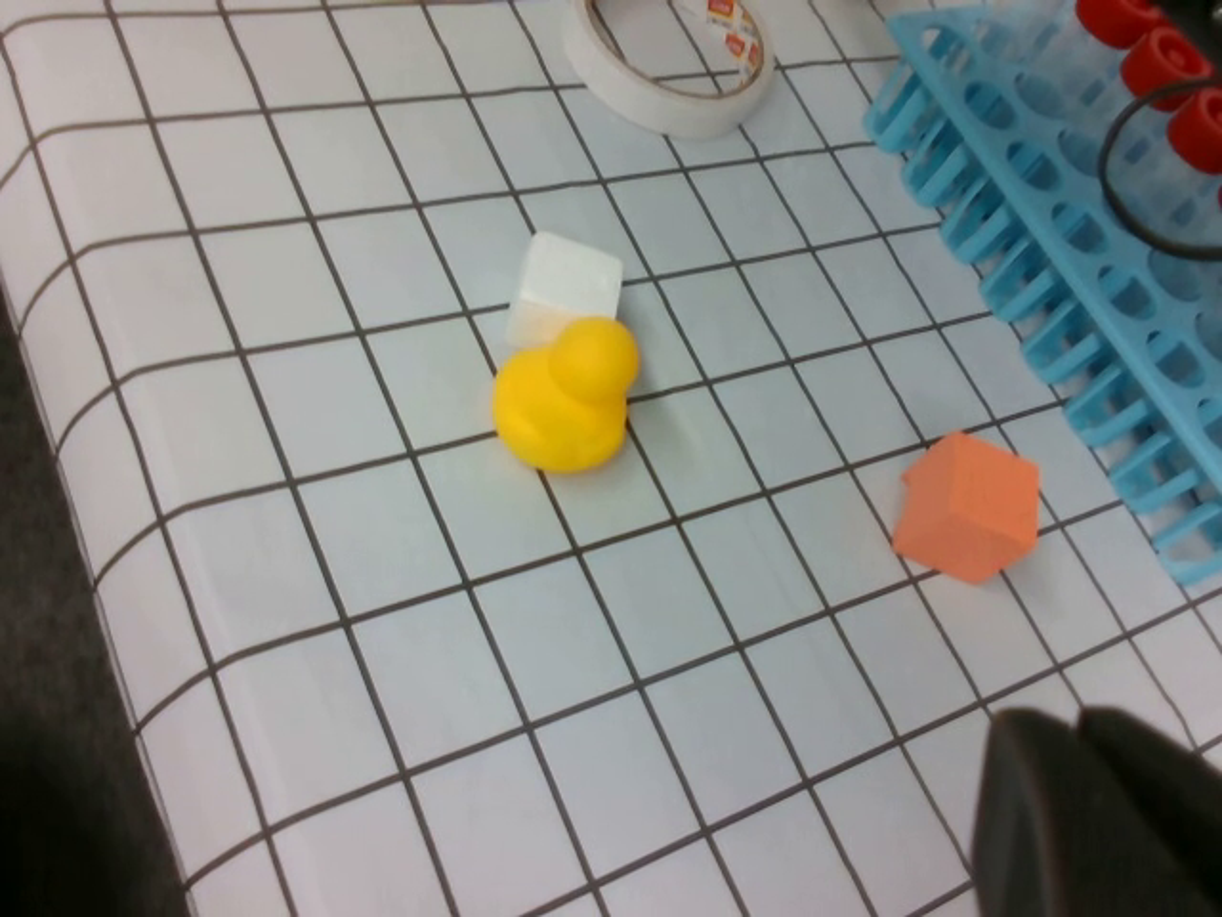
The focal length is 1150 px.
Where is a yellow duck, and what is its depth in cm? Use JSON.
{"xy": [568, 400], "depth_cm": 38.1}
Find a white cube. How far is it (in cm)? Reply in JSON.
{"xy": [568, 281], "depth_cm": 40.2}
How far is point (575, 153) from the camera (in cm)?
46.3
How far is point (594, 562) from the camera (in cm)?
38.4
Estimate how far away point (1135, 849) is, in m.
0.09
